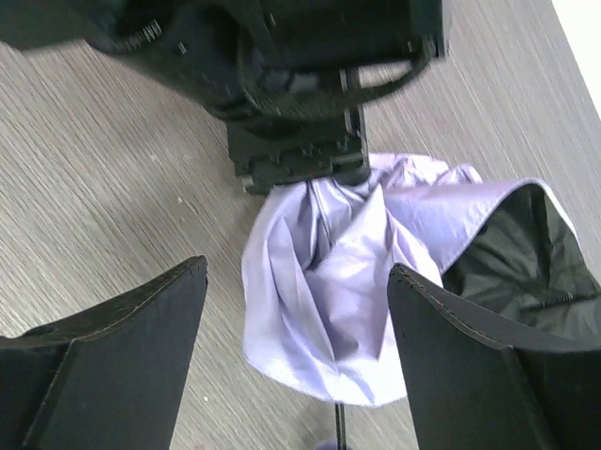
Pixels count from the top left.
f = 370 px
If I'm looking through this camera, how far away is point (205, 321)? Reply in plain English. Maybe 0.266 m.
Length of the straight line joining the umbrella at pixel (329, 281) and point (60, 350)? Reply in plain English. ~0.168 m
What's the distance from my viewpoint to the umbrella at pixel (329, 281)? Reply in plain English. Roughly 0.218 m from the viewpoint.
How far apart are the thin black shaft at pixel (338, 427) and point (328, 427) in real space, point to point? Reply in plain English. About 0.009 m apart.
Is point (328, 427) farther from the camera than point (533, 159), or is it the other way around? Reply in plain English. Point (533, 159), it's more distant.
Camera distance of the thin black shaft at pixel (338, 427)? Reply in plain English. About 0.304 m from the camera.
